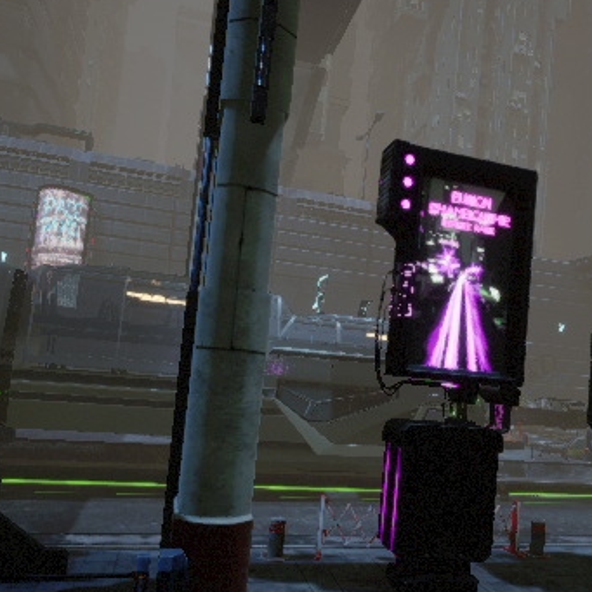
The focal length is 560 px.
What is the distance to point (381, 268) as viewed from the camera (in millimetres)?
35639

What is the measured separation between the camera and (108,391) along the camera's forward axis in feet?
49.2

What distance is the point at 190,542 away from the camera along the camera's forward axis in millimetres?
5596

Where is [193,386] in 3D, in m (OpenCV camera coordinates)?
(-1.06, 0.97, 5.89)

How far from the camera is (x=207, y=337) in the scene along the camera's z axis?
19.4ft

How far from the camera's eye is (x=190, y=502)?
570 centimetres

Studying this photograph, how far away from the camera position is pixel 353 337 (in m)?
19.1

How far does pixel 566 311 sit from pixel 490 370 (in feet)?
114

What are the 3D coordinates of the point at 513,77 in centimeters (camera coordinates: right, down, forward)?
(2188, -2169, 5574)

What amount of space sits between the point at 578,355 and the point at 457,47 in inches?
1299

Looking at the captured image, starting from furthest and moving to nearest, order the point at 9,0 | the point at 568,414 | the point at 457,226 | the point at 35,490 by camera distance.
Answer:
the point at 9,0, the point at 568,414, the point at 35,490, the point at 457,226

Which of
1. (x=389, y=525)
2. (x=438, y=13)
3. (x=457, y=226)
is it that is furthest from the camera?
(x=438, y=13)

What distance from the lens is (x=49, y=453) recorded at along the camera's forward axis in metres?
17.0

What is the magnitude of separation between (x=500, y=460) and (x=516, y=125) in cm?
4433

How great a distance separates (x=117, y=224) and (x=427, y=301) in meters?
27.9

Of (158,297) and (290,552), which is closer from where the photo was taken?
(290,552)

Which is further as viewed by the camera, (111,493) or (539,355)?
(539,355)

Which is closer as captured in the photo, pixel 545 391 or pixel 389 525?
pixel 389 525

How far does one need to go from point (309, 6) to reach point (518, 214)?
23714mm

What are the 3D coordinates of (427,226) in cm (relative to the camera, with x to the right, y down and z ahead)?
(187, -95, 774)

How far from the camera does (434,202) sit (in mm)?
7796

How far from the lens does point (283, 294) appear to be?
1352 inches

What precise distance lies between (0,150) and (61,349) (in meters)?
11.4
